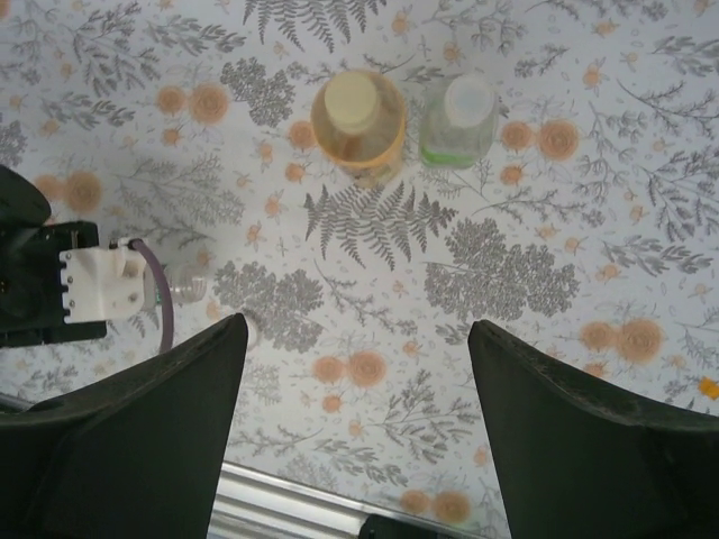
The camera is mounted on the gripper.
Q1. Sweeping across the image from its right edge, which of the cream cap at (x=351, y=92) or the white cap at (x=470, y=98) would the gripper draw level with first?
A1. the white cap

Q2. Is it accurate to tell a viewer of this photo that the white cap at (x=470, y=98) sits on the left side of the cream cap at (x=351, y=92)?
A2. no

